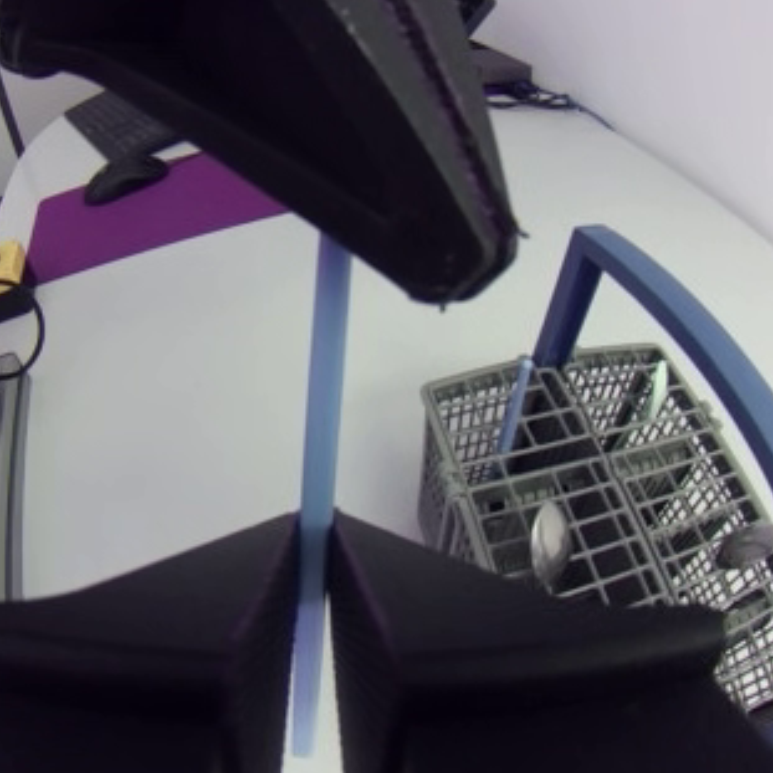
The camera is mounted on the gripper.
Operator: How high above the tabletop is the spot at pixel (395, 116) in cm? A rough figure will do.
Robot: around 31 cm
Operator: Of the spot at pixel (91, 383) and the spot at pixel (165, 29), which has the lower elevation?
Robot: the spot at pixel (91, 383)
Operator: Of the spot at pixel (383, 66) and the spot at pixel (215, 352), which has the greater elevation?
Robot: the spot at pixel (383, 66)
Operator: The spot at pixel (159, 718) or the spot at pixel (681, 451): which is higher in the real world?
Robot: the spot at pixel (159, 718)
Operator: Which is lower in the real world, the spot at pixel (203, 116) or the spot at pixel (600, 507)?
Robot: the spot at pixel (600, 507)
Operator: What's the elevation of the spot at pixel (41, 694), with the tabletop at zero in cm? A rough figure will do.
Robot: around 28 cm
